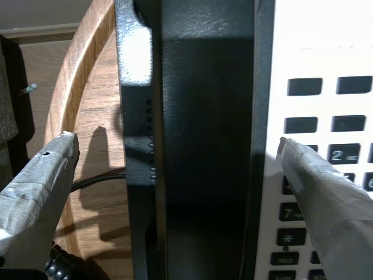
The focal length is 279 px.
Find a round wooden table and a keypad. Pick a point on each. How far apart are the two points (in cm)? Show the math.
Round wooden table: at (93, 128), depth ≈ 18.0 cm
Keypad: at (354, 124), depth ≈ 13.1 cm
Offset across the image ≈ 13.5 cm
Depth offset = 18.0 − 13.1 = 4.9 cm
Straight-line distance = √(offset across the image² + depth offset²) = √(13.5² + 4.9²) = 14.4 cm
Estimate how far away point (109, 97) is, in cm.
17.5
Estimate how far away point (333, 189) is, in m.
0.079
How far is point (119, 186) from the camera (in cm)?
18.2
